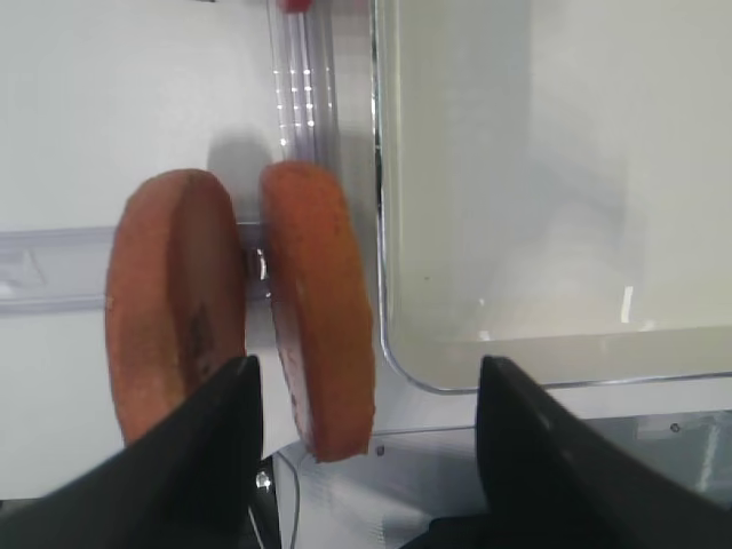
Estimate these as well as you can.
If you measured from the camera, would the inner bun near (318, 307) or the spot at (85, 387) be closer?
the inner bun near (318, 307)

What distance separates the spot at (516, 412) from the camera?
94 millimeters

The spot at (404, 361) closer than the spot at (516, 512)?
no

Between the spot at (150, 351) and the spot at (340, 128), which is at greater depth?
the spot at (340, 128)

At what distance from the camera does the spot at (437, 36) appear?
205 millimeters

